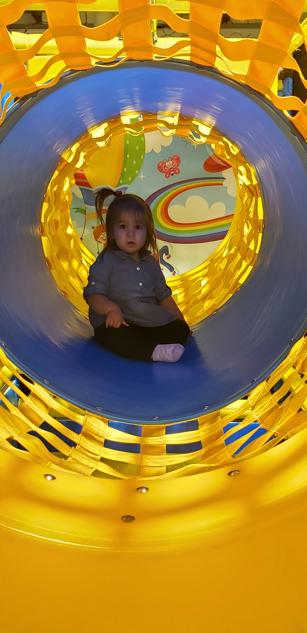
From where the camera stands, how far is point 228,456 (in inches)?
44.2

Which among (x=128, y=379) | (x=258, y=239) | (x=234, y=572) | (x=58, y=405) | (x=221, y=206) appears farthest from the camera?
(x=221, y=206)

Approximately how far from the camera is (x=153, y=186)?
16.6 feet

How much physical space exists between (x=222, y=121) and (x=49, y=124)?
0.55 metres

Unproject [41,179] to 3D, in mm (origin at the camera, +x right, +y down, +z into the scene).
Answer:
(-379, -462, 2010)

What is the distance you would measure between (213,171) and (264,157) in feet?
10.8

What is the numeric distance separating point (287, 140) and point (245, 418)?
0.81 metres

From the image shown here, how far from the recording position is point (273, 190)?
1958mm

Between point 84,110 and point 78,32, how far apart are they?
898 mm

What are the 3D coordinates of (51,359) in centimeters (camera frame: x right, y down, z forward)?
(-29, 12, 170)

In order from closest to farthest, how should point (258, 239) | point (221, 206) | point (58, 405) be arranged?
point (58, 405) → point (258, 239) → point (221, 206)

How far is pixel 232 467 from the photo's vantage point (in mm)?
953

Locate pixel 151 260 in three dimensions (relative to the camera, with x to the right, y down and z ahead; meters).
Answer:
(-0.01, -0.21, 2.24)

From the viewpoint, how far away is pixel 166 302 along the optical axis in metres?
2.12

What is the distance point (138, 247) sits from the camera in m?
2.24

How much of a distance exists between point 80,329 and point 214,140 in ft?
2.65

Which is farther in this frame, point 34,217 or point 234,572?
point 34,217

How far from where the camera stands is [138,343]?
1.90 m

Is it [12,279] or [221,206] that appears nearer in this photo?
[12,279]

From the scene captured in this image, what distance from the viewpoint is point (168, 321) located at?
6.64ft

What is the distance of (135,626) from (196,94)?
1556 mm

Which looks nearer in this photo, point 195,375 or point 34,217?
point 195,375

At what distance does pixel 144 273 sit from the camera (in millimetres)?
2171
